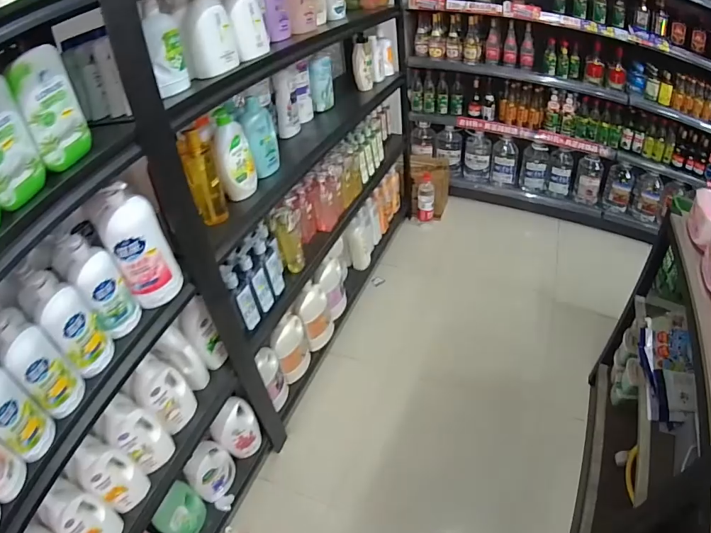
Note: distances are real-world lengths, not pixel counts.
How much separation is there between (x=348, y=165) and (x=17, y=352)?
1236mm

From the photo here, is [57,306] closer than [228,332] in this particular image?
Yes

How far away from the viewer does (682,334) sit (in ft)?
3.095

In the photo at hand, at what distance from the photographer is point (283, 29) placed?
3.650ft

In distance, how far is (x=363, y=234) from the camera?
1840 millimetres

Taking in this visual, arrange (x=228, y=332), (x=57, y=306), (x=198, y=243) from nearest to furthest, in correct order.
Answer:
(x=57, y=306) < (x=198, y=243) < (x=228, y=332)

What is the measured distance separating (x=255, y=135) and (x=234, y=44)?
254 millimetres

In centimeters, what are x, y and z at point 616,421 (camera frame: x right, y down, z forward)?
(85.5, 47.4, 116.2)

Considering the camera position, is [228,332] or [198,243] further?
[228,332]

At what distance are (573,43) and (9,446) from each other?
2.500 m

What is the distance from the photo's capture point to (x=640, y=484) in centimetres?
72.4

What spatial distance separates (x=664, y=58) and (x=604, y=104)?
1.403 ft

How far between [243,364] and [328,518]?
0.581m

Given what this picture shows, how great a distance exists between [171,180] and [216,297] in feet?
1.020

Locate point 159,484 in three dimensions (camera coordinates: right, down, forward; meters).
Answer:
(-0.465, 0.502, 0.858)

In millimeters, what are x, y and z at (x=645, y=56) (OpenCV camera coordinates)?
(1377, -1057, 1574)

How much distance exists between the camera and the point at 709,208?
31.27 inches

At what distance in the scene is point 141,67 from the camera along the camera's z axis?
2.079ft

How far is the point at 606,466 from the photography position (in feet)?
3.547

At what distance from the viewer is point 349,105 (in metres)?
1.583

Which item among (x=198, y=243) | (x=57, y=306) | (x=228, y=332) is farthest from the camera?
(x=228, y=332)

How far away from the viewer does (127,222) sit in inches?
27.25
